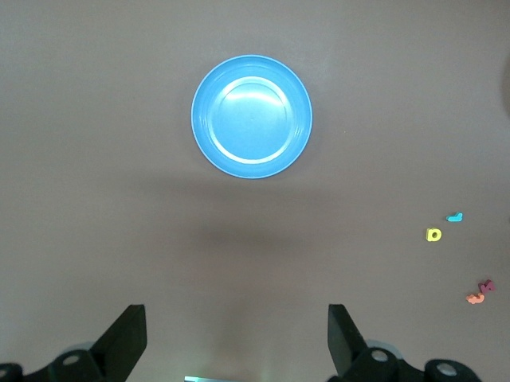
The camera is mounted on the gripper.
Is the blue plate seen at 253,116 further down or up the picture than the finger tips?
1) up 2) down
1
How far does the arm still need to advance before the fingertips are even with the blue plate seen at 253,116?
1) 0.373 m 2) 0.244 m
1
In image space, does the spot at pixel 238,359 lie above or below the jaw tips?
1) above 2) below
2
